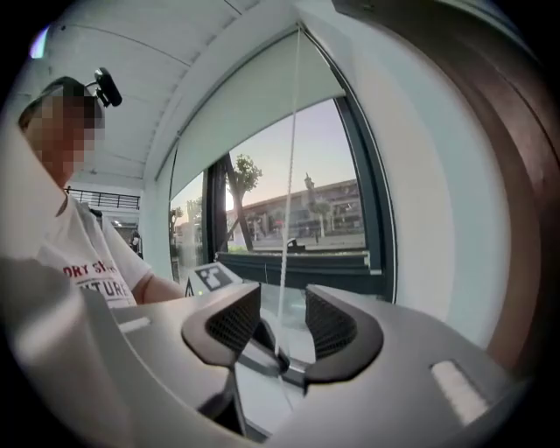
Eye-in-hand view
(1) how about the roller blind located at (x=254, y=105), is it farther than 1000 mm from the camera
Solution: No.
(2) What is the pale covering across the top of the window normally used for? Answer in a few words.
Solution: Blocking sunlight and giving privacy
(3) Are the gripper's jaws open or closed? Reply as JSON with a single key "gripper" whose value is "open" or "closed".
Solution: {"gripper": "open"}
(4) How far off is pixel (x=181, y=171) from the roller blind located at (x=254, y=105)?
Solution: 985 mm.
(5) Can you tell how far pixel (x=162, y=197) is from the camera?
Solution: 1514 mm.
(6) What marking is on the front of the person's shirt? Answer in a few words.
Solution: Red and dark printed lettering
